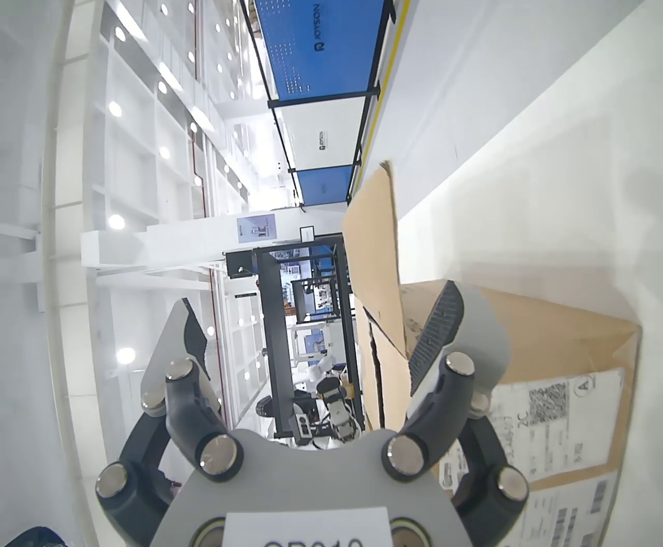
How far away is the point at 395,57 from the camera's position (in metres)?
1.916

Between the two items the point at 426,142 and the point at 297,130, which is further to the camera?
the point at 297,130

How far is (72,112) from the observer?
395.3 cm

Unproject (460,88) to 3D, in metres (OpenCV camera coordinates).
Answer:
(0.740, -0.973, 1.197)

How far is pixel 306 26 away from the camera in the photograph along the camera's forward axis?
1.816m

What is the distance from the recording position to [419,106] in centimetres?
168.6

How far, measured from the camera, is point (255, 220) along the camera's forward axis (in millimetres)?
4601

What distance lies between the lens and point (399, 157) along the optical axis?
2.241 meters

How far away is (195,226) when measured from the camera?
15.112 ft

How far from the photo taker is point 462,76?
1157 mm

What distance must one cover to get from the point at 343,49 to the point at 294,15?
0.499 metres

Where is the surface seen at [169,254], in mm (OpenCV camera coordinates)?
(-2651, -429, 4590)

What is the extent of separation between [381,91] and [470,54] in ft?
5.177

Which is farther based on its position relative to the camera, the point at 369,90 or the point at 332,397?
the point at 369,90

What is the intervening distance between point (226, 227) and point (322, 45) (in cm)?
330.0

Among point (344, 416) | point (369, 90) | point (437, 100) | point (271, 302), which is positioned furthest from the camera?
point (369, 90)

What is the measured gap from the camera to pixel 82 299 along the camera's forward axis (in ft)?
12.516

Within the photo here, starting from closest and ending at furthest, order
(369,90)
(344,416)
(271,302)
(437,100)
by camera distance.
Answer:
(344,416)
(271,302)
(437,100)
(369,90)

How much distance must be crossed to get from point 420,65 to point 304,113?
1491 millimetres

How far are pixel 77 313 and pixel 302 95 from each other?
4404 mm

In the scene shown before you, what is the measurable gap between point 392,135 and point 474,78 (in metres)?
1.322

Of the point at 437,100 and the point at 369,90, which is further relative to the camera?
the point at 369,90

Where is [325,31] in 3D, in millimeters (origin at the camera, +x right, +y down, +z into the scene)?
(78, -1971, 1869)
